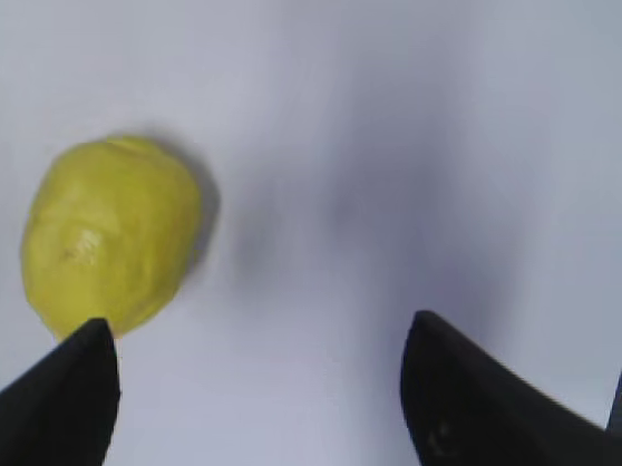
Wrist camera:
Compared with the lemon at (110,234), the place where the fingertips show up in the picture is lower.
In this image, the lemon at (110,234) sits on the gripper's left.
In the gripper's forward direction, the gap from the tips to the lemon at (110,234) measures 0.065 meters.
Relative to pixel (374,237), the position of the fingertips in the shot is lower.
